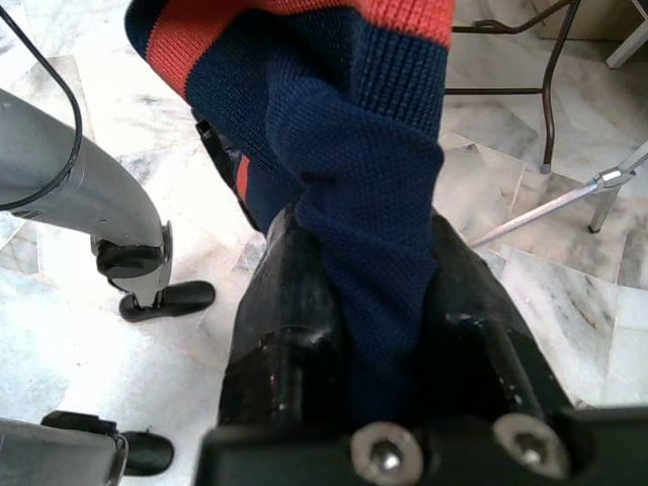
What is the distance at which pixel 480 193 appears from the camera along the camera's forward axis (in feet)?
3.532

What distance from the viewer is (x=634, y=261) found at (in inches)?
42.61

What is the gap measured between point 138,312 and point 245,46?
805mm

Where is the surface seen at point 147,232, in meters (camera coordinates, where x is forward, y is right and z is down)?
(0.492, -0.215, -0.006)

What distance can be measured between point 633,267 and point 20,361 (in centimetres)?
142.9

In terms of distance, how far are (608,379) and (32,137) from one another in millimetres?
1159

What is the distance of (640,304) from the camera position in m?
1.033

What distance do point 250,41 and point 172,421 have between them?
81.0 centimetres

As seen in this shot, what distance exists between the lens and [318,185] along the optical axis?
0.208ft

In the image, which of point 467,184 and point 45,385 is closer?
point 45,385

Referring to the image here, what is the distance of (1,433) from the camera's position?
0.296 metres

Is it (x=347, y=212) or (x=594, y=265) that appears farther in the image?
(x=594, y=265)

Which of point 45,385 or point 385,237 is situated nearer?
point 385,237

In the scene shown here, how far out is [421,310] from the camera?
61 millimetres

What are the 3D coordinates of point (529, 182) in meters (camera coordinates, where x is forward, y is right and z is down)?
(1.123, 0.567, -0.152)

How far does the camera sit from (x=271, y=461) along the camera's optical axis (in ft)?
0.180

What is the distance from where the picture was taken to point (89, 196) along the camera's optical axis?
0.383 meters

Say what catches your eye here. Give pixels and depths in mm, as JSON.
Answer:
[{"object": "navy knit", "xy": [376, 152], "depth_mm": 58}]
